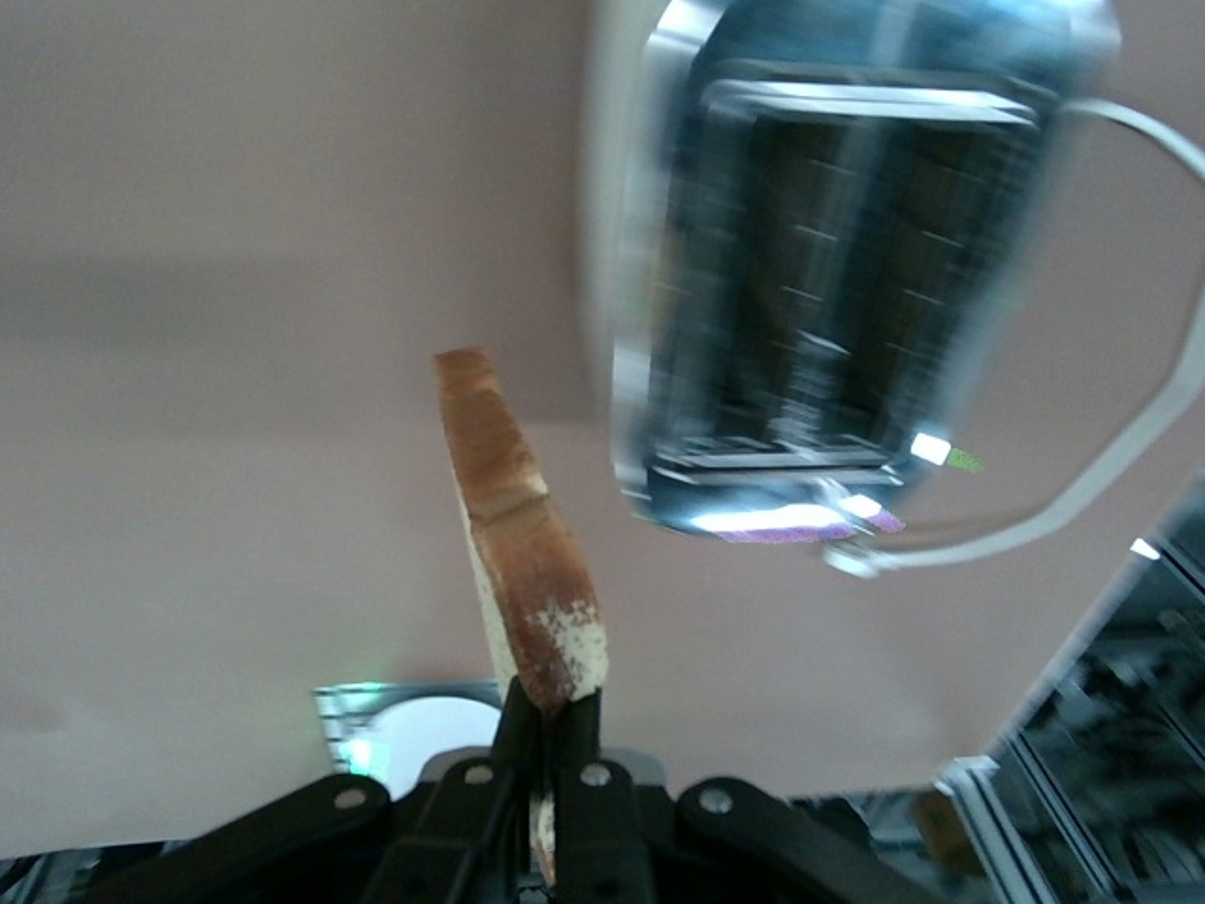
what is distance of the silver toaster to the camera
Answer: 26.2 centimeters
